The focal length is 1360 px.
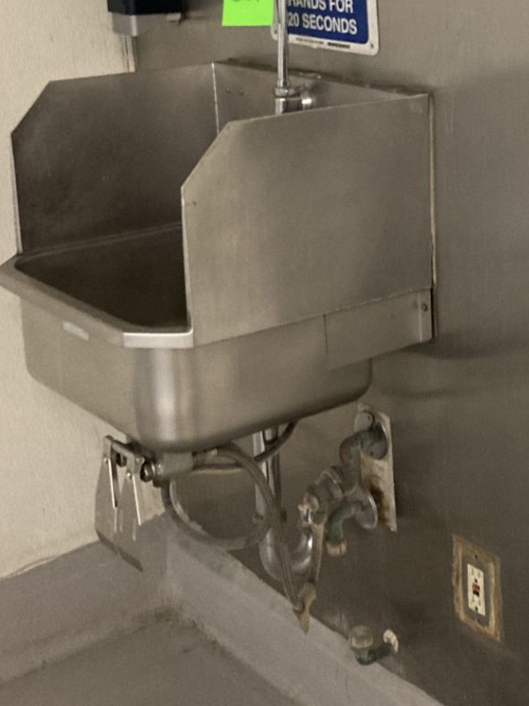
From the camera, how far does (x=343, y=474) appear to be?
1759mm

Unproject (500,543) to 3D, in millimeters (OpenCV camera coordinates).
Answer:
(271, 216, 1587)

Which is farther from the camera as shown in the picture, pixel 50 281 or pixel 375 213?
pixel 50 281

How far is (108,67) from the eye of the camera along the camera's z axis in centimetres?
200

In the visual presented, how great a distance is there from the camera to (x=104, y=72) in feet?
6.57

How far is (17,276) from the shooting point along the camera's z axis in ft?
5.53

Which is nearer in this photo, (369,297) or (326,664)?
(369,297)

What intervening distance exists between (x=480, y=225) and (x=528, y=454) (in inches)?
10.1

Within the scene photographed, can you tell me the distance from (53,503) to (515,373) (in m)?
0.91

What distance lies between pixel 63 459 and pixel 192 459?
534 millimetres

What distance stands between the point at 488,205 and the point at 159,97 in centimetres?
55

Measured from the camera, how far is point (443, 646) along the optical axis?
173cm

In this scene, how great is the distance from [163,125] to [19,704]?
34.3 inches

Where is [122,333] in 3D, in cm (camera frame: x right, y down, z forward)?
(-15, -2, 145)

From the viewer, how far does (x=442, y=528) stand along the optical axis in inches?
66.1

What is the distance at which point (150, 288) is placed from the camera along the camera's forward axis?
1859 millimetres

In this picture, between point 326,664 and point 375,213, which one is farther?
point 326,664

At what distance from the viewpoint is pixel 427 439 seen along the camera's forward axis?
1.66m

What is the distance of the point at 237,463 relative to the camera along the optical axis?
167 cm

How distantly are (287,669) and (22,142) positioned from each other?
0.84 metres

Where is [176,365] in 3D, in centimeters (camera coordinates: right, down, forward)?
(-9, 1, 146)
